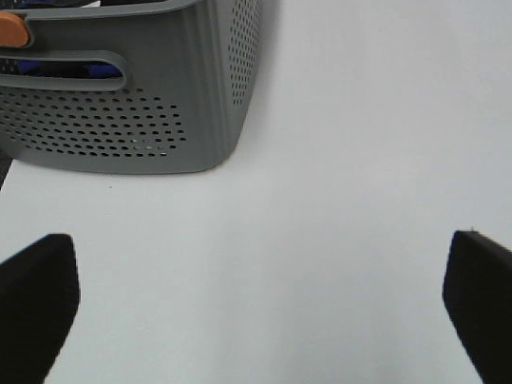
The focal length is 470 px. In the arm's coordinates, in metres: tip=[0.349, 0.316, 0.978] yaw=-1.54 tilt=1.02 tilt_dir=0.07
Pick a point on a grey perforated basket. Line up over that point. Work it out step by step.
Grey perforated basket: pixel (150, 97)
Going straight down, the gripper lands: below the image
Offset right in the image ≈ -0.090 m
Offset up in the image ≈ 0.194 m
Image right, in the arm's axes = (cos(yaw), sin(yaw)) = (cos(-1.54), sin(-1.54)) = (0.031, -1.000)
Image up, in the arm's axes = (-sin(yaw), cos(yaw)) = (1.000, 0.031)
Move = offset right × image right + offset up × image up = -0.090 × (0.031, -1.000) + 0.194 × (1.000, 0.031) = (0.191, 0.096) m
New position = tip + move = (0.349, 0.316) + (0.191, 0.096) = (0.540, 0.412) m
Distance to move = √(0.191² + 0.096²) = 0.214 m
Lined up to begin with (within 0.02 m)? 0.214 ≥ 0.02, so no
